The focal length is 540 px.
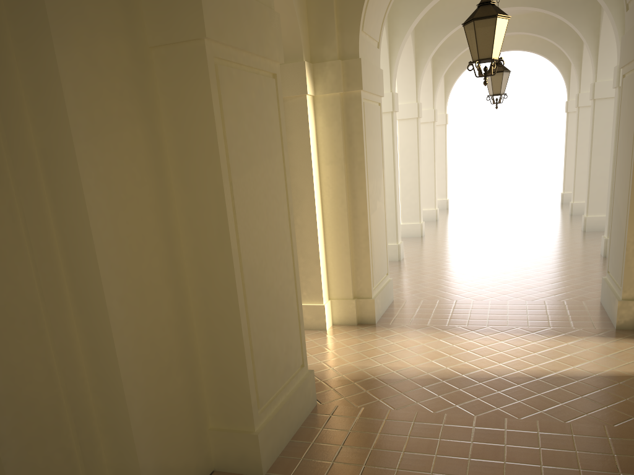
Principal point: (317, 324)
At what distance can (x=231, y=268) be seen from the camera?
4.38 meters

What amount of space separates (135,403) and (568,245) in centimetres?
1294

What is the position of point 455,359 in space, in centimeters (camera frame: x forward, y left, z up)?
(717, -184, -46)

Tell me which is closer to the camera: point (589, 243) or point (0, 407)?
point (0, 407)

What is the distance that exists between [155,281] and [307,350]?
4041 mm

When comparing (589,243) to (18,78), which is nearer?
(18,78)

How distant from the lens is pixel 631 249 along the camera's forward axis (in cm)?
741

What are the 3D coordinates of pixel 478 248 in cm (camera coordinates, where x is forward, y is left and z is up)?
(1455, -434, 203)

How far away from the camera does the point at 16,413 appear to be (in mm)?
3383

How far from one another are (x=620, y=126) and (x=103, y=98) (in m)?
7.49

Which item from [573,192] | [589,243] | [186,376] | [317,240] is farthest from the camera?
[573,192]

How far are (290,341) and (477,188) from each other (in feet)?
103

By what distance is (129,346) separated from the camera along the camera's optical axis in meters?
3.86

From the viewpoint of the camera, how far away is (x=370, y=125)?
27.9 ft

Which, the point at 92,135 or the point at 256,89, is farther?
the point at 256,89

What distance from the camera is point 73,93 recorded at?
3.32 m

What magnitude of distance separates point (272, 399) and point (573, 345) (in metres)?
4.42

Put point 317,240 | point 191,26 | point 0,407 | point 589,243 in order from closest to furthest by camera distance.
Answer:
point 0,407 < point 191,26 < point 317,240 < point 589,243

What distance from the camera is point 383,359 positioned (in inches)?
290

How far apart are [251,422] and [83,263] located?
1992mm

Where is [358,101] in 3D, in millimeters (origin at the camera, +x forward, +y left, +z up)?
(7972, -605, 3279)

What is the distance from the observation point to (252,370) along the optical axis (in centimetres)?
473

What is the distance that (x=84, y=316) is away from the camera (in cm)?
373
